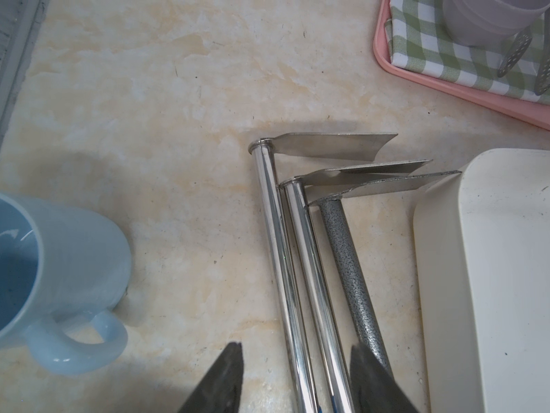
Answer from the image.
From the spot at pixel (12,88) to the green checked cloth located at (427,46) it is 449mm.
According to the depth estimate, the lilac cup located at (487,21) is 248mm from the camera.
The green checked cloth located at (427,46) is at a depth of 282mm.
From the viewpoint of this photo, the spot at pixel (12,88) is 240mm away.
